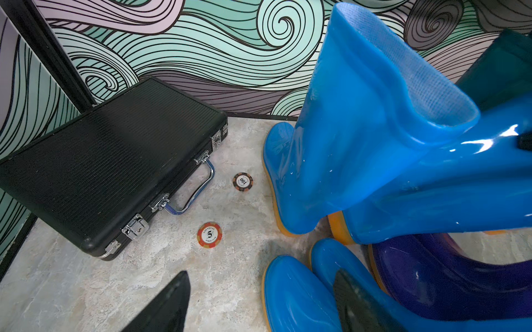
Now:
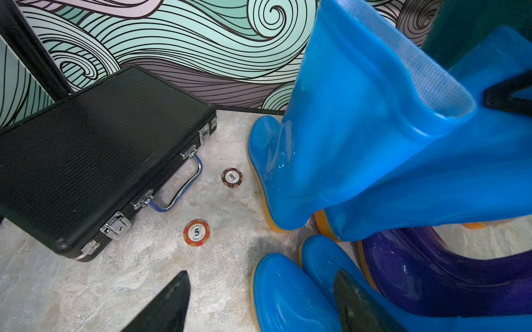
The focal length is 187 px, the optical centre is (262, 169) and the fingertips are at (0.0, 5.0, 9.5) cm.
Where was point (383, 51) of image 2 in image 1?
[387, 61]
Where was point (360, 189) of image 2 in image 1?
[363, 196]
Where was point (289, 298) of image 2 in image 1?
[300, 300]
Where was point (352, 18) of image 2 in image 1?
[357, 31]
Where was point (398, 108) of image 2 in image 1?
[395, 117]
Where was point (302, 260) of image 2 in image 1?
[311, 263]
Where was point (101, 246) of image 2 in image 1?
[122, 246]
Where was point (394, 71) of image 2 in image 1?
[393, 82]
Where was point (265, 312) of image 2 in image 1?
[276, 313]
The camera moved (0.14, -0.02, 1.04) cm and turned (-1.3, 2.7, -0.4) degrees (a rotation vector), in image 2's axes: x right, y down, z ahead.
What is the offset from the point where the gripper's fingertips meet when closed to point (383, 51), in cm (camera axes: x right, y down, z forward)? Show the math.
Match in image 1: (387, 61)
Lens distortion: small
Corrected for the turn = (387, 61) rotated by (1.3, -2.7, 0.4) degrees = (377, 59)
Parallax in y = 59 - 51 = 8 px, too small to triangulate
Estimated depth: about 11.4 cm
Right of the camera: about 7.4 cm
Down from the camera: about -6.8 cm
Offset = (right, down, depth) - fingertips = (7.4, -6.8, 11.4) - (0.0, 5.0, 9.5) = (7.4, -11.8, 1.9) cm
If I closed now, would that point be between the fingertips? no
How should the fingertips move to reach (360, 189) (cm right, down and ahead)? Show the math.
Match in image 1: (363, 196)
Lens distortion: small
Corrected for the turn = (363, 196) rotated by (1.3, -2.7, 0.4) degrees = (351, 192)
Parallax in x = 351 - 360 = -9 px, too small to triangulate
Estimated depth: about 16.9 cm
Right of the camera = (x - centre x) * depth / focal length = (360 - 262) * 16.9 / 187 = 8.9 cm
Down from the camera = (y - centre y) * depth / focal length = (189 - 169) * 16.9 / 187 = 1.8 cm
Offset = (right, down, depth) - fingertips = (8.9, 1.8, 16.9) - (0.0, 5.0, 9.5) = (8.9, -3.2, 7.4) cm
If I closed now, would that point be between the fingertips? no
